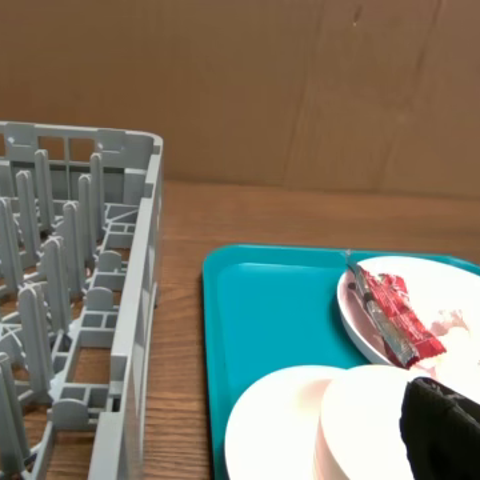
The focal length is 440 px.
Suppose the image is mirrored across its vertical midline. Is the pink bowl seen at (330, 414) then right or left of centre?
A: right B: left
B
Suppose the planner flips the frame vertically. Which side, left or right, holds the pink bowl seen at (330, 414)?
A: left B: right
B
